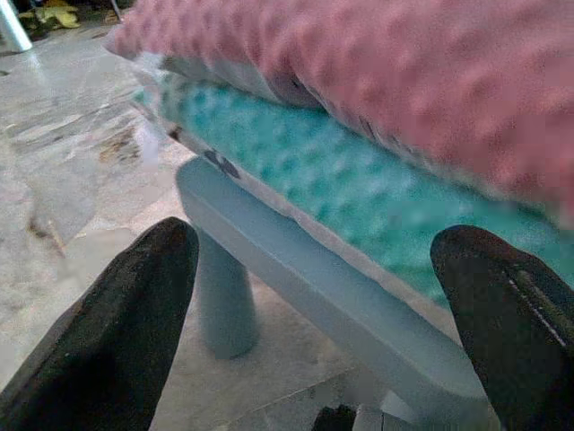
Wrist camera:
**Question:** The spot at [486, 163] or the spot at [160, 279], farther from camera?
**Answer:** the spot at [486, 163]

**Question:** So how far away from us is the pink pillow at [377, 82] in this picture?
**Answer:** 14.4 centimeters

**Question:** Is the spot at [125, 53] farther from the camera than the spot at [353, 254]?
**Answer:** yes

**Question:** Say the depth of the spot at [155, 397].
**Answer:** 7.3 centimeters

